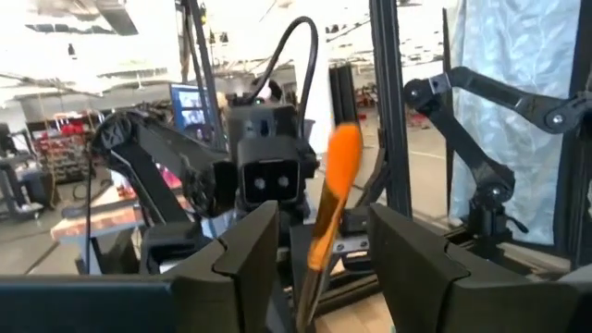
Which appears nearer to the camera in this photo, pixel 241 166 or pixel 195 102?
pixel 241 166

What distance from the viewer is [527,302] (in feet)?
0.136

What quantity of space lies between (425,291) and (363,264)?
19.9cm

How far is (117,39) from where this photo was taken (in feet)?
14.790

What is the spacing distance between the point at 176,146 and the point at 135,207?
3.781 feet

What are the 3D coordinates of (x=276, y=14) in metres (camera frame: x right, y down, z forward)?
(-0.379, -2.690, 5.188)

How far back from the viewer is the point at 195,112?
2.686m

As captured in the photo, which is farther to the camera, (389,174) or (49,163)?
(49,163)

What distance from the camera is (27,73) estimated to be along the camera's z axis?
14.252 ft

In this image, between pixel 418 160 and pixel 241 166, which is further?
pixel 418 160

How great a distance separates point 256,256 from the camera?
7.0cm

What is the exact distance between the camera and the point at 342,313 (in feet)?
1.676

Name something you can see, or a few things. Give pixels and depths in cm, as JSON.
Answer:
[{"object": "orange-tipped brush", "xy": [330, 208], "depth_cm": 8.3}]

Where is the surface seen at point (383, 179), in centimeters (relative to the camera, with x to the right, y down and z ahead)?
(14.4, 1.9, 50.6)

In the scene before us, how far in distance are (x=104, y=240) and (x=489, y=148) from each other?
2368 mm

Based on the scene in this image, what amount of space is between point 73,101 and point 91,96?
271 mm

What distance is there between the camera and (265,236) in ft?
0.263

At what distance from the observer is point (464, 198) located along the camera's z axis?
2249 mm
